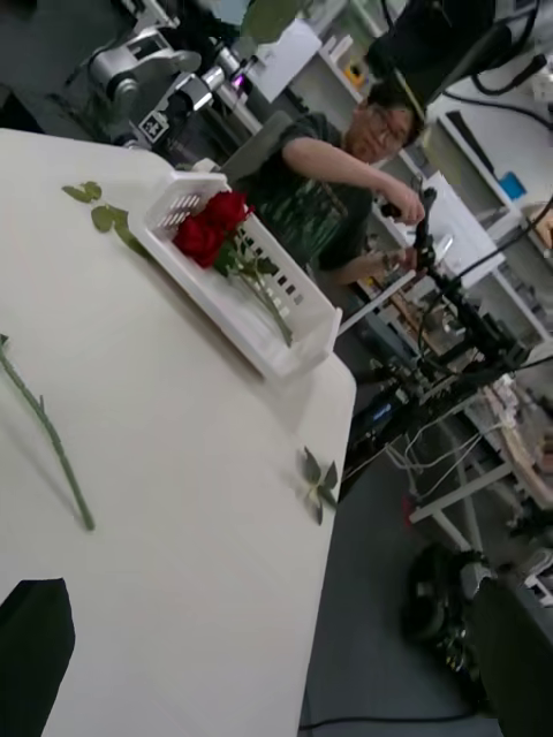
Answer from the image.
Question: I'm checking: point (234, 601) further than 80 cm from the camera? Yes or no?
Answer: No

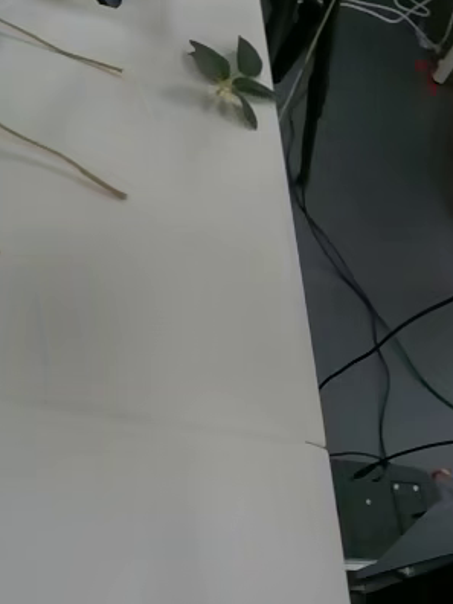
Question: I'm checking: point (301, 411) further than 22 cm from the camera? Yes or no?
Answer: Yes

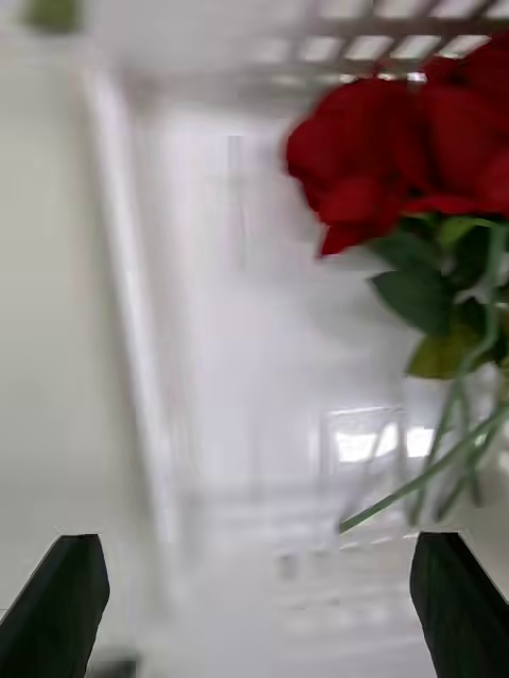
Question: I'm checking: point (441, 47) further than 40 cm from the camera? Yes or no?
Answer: No

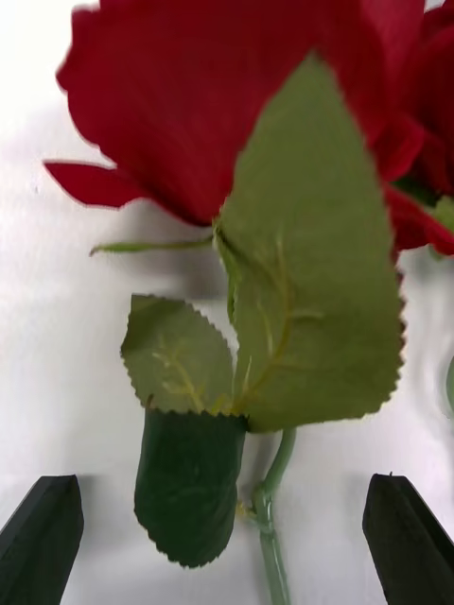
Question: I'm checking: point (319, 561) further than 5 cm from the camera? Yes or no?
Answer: Yes

